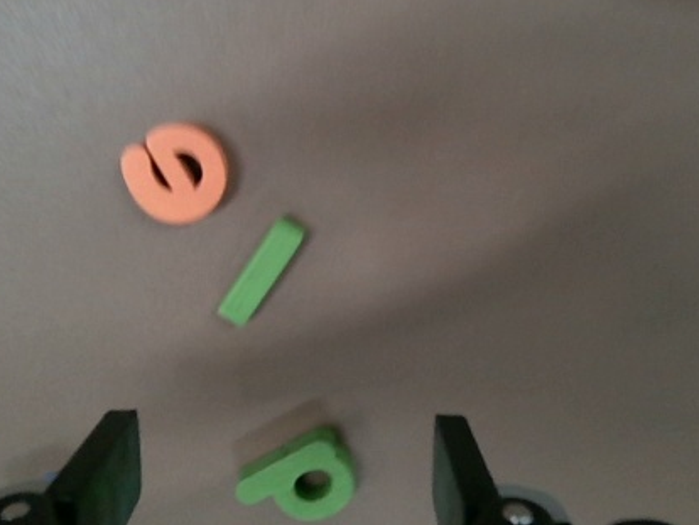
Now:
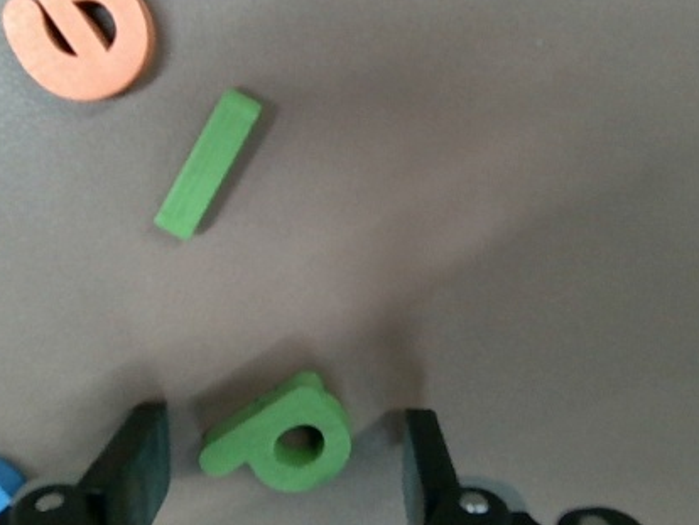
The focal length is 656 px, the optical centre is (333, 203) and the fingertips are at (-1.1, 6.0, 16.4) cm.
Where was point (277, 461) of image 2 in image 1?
[295, 496]
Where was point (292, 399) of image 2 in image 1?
[311, 449]
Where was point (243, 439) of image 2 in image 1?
[270, 477]
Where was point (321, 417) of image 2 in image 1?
[332, 465]
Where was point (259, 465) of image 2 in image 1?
[280, 498]
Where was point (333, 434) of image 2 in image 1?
[340, 479]
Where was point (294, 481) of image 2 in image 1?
[307, 513]
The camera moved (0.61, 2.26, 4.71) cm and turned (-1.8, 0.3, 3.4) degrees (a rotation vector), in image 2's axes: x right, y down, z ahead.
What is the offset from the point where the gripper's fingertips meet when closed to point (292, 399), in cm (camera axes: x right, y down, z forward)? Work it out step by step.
In image 1: (311, 449)
Lens distortion: small
Corrected for the turn = (311, 449) rotated by (1.8, -0.3, -3.4) degrees = (322, 427)
Shift in x = 322 − 292 = 30 px
Pixels from centre = 322 − 333 = -11 px
Depth = (focal length × move right − pixels from centre × move ahead) ÷ shift = (656 × 0.61 − (-11) × 4.71) ÷ 30 = (400.16 − (-51.81)) ÷ 30 = 451.97 ÷ 30 = 15.1 cm
Right of the camera = (x − centre x) × depth ÷ focal length = (292 − 333) × 15.1 ÷ 656 = -0.9 cm
Down from the camera = (y − centre y) × depth ÷ focal length = (399 − 203) × 15.1 ÷ 656 = 4.5 cm
Offset = (right, down, depth) − fingertips = (-0.9, 4.5, 15.1) − (-1.1, 6.0, 16.4) = (0.2, -1.5, -1.3) cm
Would the fingertips close on that exact spot? maybe
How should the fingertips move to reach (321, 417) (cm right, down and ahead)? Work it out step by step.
In image 1: (332, 465)
Lens distortion: small
Corrected for the turn = (332, 465) rotated by (1.8, -0.3, -3.4) degrees = (343, 441)
Shift in y = 441 − 417 = 24 px
Pixels from centre = 441 − 203 = 238 px
Depth = (focal length × move down − pixels from centre × move ahead) ÷ shift = (656 × 2.26 − 238 × 4.71) ÷ 24 = (1482.56 − 1120.98) ÷ 24 = 361.58 ÷ 24 = 15.1 cm
Right of the camera = (x − centre x) × depth ÷ focal length = (321 − 333) × 15.1 ÷ 656 = -0.3 cm
Down from the camera = (y − centre y) × depth ÷ focal length = (417 − 203) × 15.1 ÷ 656 = 4.9 cm
Offset = (right, down, depth) − fingertips = (-0.3, 4.9, 15.1) − (-1.1, 6.0, 16.4) = (0.8, -1.1, -1.3) cm
Would the fingertips close on that exact spot? maybe
